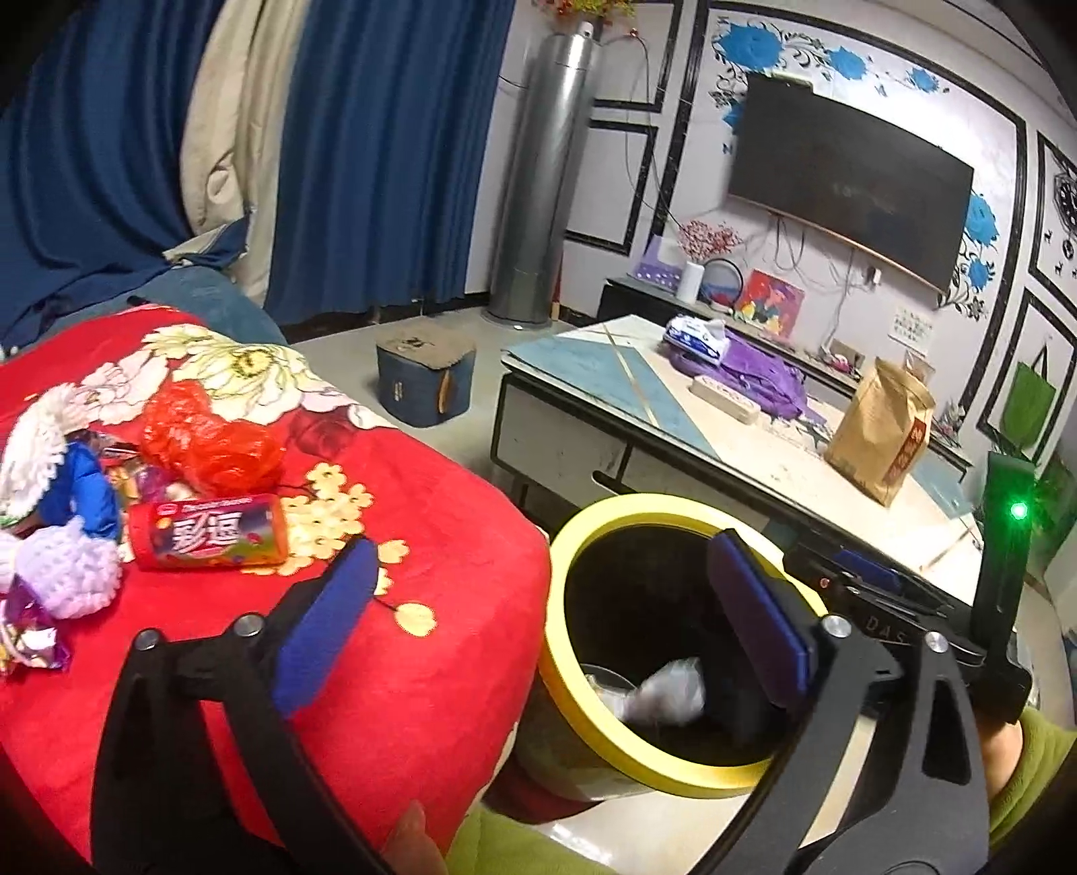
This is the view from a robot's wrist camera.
the blue stool width (real)	0.314 m
line length the red plastic bag at pixel column 222, row 457 to the red candy tube at pixel column 203, row 533	0.044 m
the blue stool depth value	1.205 m
